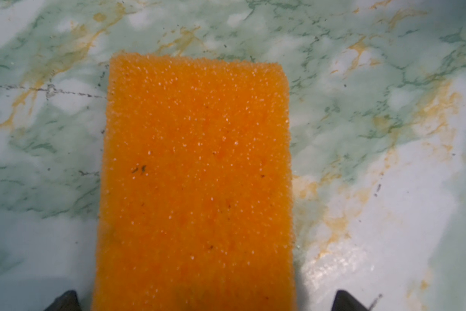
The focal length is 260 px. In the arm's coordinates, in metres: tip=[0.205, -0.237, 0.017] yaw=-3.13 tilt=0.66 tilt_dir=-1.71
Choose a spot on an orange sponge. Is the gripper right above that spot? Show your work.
Orange sponge: pixel (196, 202)
Where the gripper would land: (202, 305)
Offset right in the picture ≈ -0.003 m
Offset up in the picture ≈ 0.035 m
Picture right, in the arm's axes = (cos(yaw), sin(yaw)) = (cos(-3.13), sin(-3.13)) = (-1.000, -0.012)
Picture up, in the arm's axes = (-sin(yaw), cos(yaw)) = (0.012, -1.000)
Move = offset right × picture right + offset up × picture up = -0.003 × (-1.000, -0.012) + 0.035 × (0.012, -1.000) = (0.003, -0.035) m
New position = tip + move = (0.205, -0.237) + (0.003, -0.035) = (0.208, -0.272) m
Distance to move = √(0.003² + (-0.035)²) = 0.035 m
Lined up (within 0.02 m)? 0.035 ≥ 0.02, so no
